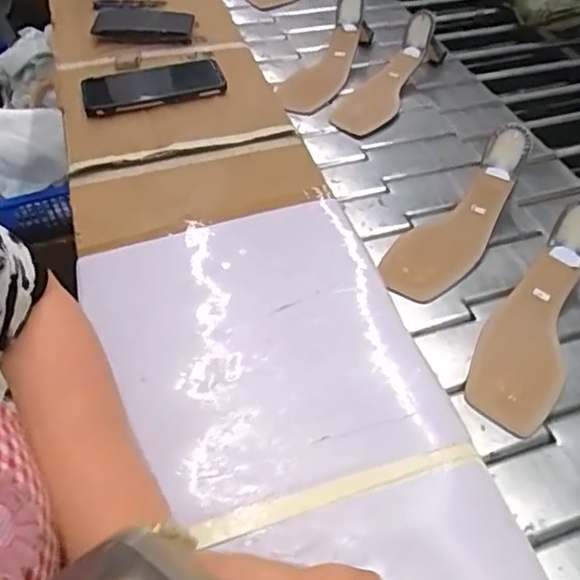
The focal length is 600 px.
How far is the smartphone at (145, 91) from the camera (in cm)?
72.9
